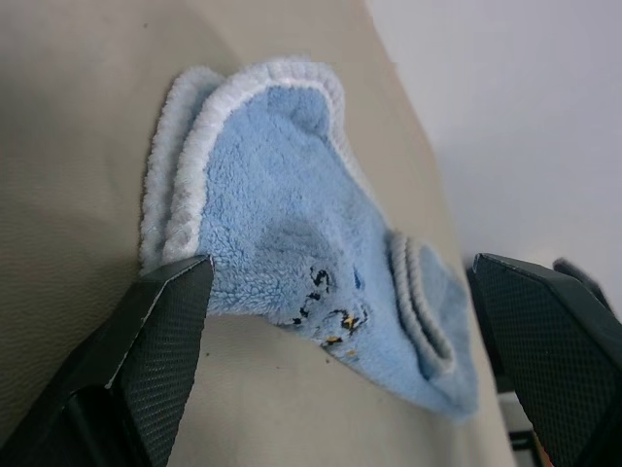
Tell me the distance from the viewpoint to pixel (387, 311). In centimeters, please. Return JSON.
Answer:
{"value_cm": 20.7}
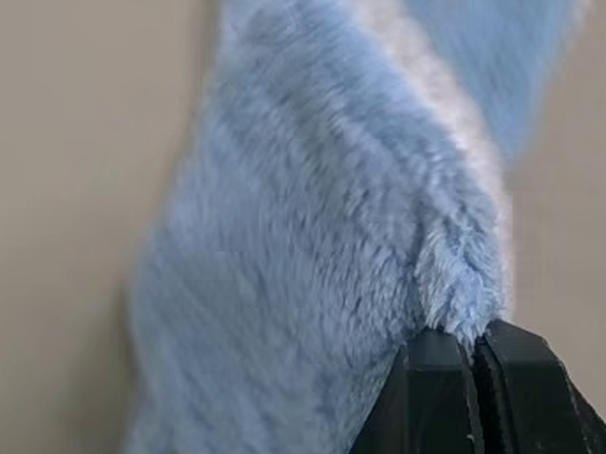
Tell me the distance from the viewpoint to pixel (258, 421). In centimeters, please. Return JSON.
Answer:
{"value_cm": 10.7}
